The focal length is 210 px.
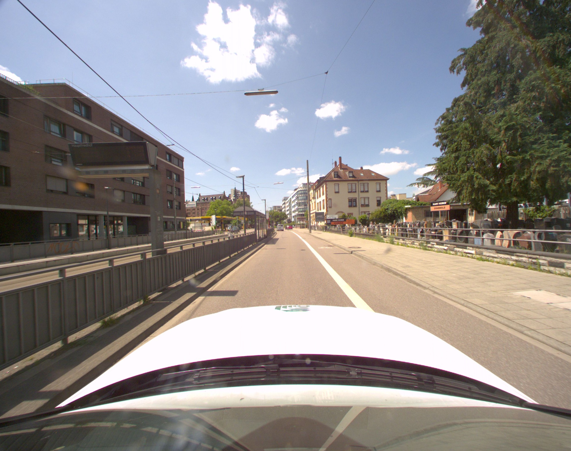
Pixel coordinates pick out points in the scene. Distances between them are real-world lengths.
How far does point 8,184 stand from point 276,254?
80.7ft

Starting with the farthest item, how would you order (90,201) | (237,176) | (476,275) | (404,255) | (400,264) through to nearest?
(90,201) → (237,176) → (404,255) → (400,264) → (476,275)

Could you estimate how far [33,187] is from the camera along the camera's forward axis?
1970cm

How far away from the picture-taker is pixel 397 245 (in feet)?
39.1

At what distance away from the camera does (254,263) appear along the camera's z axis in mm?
8591

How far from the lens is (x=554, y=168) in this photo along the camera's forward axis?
26.5 feet

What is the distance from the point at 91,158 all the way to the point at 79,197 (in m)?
27.3

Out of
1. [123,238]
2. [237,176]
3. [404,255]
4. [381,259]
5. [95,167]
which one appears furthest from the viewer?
[123,238]

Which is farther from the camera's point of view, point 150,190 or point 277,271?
point 277,271

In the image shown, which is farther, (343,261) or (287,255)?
(287,255)

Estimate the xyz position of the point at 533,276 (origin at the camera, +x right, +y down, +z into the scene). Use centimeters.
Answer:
(574, 121, 502)

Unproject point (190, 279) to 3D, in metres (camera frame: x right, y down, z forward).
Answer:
(-2.74, 1.49, 5.87)

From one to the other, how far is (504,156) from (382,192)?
142ft

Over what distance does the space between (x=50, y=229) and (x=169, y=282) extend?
2636 cm

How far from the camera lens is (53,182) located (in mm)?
21587

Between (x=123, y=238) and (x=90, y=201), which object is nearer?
(x=123, y=238)

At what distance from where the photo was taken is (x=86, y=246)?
48.0 feet

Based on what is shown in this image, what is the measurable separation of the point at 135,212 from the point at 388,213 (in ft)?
130

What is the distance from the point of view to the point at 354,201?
50472mm

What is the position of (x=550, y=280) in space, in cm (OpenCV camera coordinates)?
(566, 121, 463)

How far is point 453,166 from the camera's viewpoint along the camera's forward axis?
11435 millimetres

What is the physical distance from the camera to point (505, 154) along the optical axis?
1007cm

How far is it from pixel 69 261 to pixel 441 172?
22025 millimetres
